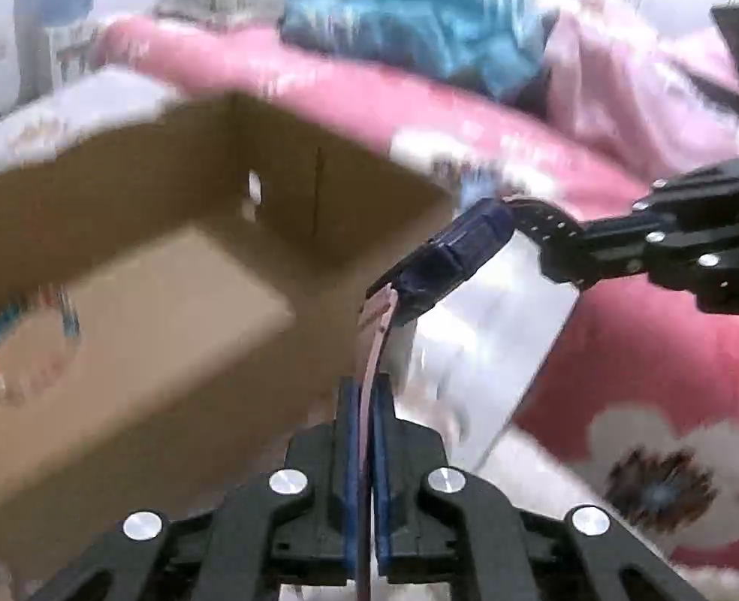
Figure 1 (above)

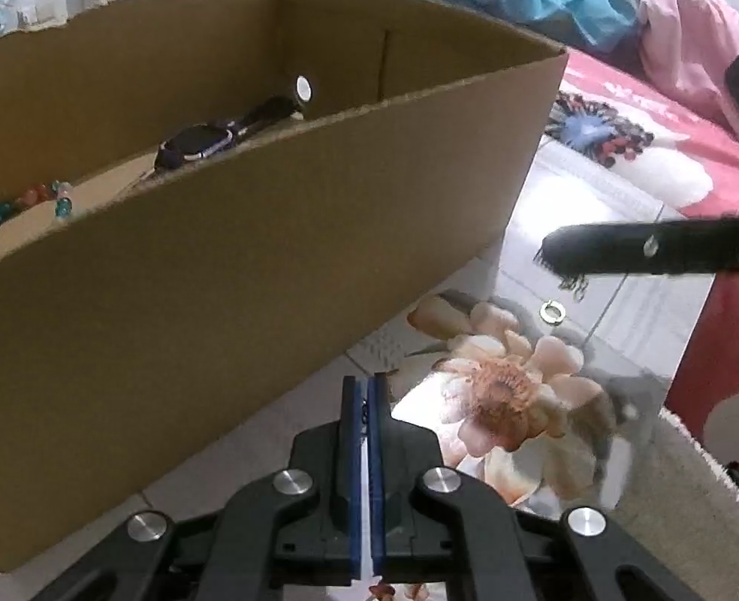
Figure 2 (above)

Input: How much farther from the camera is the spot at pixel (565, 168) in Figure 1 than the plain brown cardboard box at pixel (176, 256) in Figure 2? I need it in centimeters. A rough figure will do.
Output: 44 cm
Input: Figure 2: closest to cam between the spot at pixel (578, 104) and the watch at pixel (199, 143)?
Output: the watch at pixel (199, 143)
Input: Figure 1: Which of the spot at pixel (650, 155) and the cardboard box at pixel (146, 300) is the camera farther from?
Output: the spot at pixel (650, 155)
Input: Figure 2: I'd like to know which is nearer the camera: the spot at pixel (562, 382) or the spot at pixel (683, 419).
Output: the spot at pixel (562, 382)
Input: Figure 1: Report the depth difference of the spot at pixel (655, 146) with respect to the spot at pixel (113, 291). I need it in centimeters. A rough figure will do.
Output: about 24 cm
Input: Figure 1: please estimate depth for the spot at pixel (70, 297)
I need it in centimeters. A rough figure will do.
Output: about 29 cm
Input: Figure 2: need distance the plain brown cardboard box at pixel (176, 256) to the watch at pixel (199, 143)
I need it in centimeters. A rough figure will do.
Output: about 20 cm
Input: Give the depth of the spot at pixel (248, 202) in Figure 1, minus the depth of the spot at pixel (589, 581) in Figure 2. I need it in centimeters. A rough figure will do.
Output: 35 cm
